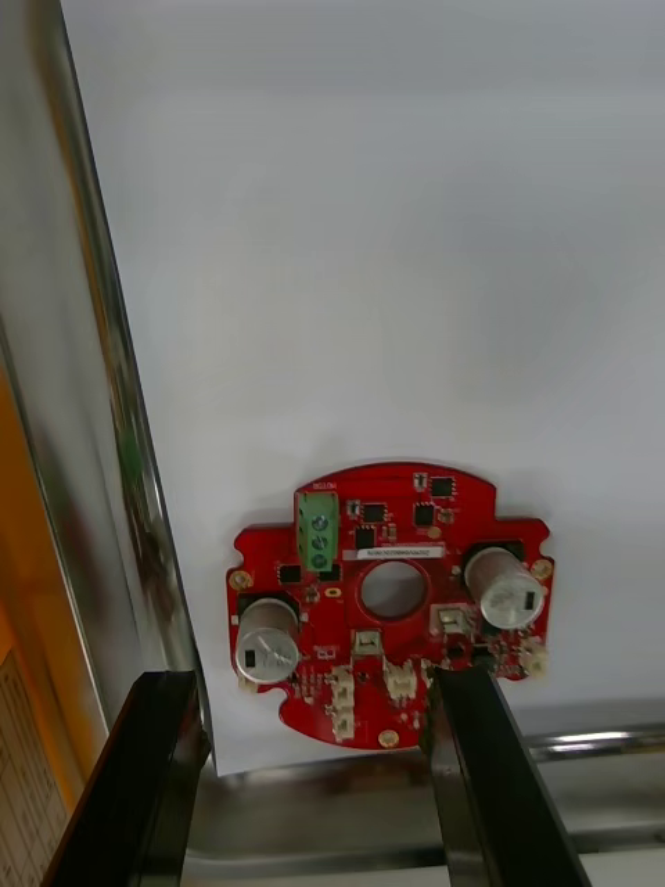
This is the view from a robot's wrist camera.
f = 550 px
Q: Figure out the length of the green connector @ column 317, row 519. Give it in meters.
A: 0.02 meters
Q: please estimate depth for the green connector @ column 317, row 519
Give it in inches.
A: 6 inches
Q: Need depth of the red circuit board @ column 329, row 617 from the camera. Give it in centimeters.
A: 15 centimeters
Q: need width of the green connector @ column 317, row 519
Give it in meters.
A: 0.01 meters
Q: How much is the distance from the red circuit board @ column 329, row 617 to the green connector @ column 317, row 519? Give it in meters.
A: 0.03 meters
